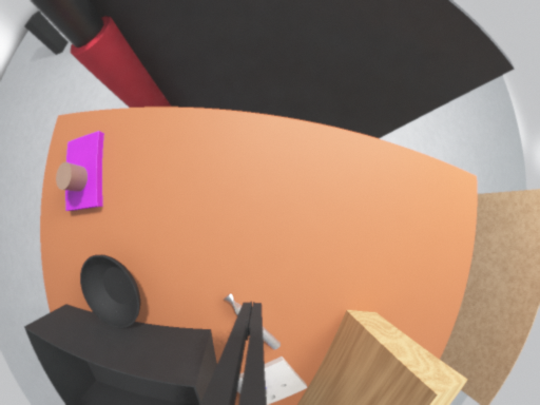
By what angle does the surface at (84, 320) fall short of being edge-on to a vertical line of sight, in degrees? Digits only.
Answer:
0
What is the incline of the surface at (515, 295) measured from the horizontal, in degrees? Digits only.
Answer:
90
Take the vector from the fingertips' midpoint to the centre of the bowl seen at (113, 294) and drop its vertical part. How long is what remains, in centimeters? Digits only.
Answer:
16.1
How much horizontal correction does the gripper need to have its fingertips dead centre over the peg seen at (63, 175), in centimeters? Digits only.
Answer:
22.9
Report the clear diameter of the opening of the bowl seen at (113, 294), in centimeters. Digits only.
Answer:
8.2
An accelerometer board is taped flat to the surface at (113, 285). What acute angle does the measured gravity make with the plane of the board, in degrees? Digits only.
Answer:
90
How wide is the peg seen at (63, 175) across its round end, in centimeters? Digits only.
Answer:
3.0
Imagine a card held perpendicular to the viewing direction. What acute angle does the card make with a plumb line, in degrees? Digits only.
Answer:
84
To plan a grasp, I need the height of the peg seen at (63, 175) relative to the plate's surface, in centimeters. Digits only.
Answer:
2.9
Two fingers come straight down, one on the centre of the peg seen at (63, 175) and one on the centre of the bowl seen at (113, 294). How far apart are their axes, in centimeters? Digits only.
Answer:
13.5
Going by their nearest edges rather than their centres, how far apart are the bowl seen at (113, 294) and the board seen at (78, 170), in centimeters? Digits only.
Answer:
5.4
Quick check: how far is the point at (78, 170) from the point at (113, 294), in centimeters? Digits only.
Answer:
15.0
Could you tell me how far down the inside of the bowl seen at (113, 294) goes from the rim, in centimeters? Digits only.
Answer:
2.5
